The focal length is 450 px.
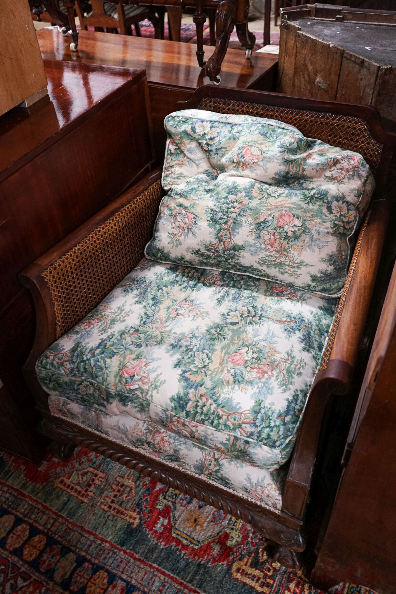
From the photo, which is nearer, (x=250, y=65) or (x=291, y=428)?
(x=291, y=428)

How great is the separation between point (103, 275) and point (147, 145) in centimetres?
59

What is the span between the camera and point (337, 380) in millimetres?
875

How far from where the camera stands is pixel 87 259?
1.32 meters

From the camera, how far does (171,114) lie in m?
1.44

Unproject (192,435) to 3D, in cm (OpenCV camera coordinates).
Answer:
(-1, 33, 108)

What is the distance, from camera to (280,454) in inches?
39.4

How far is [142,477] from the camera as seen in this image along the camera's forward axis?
4.70 feet

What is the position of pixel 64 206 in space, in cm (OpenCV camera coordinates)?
(-40, -27, 135)

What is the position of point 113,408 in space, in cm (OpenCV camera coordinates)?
(-22, 29, 118)

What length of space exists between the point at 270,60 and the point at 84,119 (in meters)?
0.94

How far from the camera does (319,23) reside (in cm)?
175

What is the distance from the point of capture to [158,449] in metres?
1.19

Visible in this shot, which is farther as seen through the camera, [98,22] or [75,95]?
[98,22]

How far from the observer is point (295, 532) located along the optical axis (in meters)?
1.11

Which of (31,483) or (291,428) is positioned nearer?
(291,428)

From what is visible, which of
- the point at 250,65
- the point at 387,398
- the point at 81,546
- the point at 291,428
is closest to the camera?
the point at 387,398

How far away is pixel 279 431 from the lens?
1.00 meters

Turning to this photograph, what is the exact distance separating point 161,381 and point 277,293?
1.45 ft

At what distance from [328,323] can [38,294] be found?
0.78m

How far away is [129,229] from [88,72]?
0.61m

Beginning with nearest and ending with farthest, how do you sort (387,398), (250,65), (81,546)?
1. (387,398)
2. (81,546)
3. (250,65)

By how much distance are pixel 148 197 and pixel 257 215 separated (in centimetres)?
42
